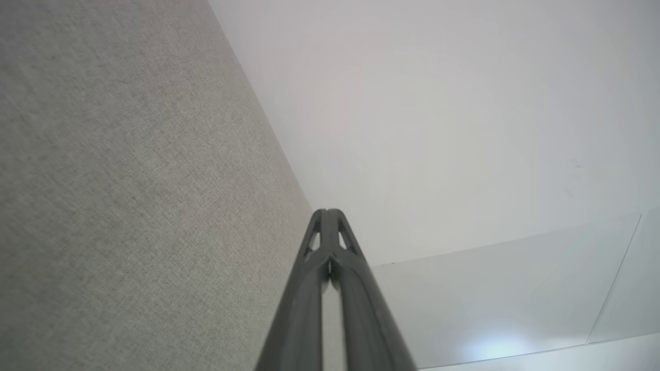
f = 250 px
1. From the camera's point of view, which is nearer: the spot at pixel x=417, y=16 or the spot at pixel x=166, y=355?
It looks like the spot at pixel x=166, y=355 is nearer.
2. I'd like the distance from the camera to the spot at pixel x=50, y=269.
It's 114 mm away.
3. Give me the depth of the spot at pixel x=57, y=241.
118 mm.
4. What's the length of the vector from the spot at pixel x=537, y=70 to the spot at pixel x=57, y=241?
About 653 mm apart.
